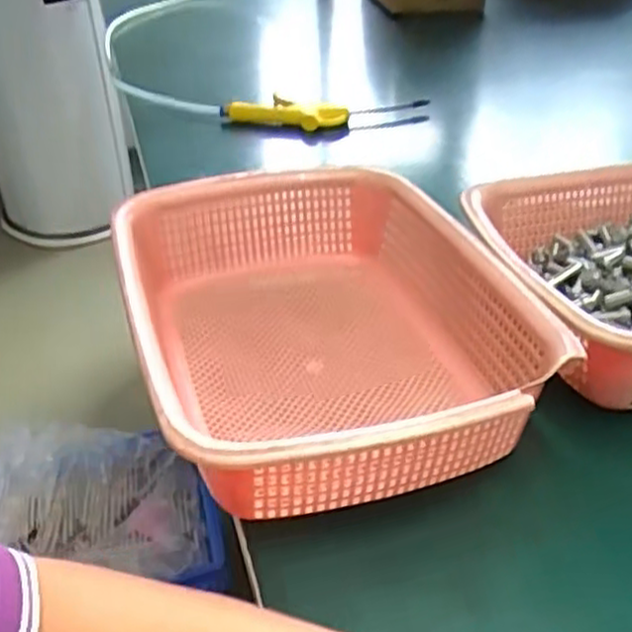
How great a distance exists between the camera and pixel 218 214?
56.0cm

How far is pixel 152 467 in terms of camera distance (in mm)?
1179

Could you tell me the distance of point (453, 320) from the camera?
0.465 meters

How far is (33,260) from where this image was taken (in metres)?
2.408

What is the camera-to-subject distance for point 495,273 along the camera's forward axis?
0.442 meters

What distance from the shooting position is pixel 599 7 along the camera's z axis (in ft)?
4.281

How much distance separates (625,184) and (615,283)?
0.122 metres

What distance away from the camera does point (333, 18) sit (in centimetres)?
127.9

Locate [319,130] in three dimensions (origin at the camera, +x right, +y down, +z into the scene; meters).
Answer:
(0.004, -0.203, 0.817)

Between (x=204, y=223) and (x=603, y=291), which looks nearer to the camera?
(x=603, y=291)

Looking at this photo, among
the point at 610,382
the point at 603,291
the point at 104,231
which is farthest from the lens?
the point at 104,231

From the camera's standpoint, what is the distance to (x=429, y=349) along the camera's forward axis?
1.572ft

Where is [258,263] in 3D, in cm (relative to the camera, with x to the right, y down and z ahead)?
(-4.4, -4.0, 56.9)

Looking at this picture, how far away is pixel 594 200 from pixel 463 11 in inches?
30.34

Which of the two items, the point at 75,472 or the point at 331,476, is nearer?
the point at 331,476

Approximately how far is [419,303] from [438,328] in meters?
0.028

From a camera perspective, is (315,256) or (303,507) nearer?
(303,507)

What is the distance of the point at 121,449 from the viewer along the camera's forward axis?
3.883 ft

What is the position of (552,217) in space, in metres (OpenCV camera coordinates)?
(0.180, -0.075, 0.565)

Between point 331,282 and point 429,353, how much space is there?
0.415 feet

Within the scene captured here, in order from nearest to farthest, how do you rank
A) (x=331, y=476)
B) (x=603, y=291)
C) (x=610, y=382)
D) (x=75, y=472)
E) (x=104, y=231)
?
(x=331, y=476) → (x=610, y=382) → (x=603, y=291) → (x=75, y=472) → (x=104, y=231)

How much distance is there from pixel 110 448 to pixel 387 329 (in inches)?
31.41

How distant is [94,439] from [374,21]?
31.48 inches
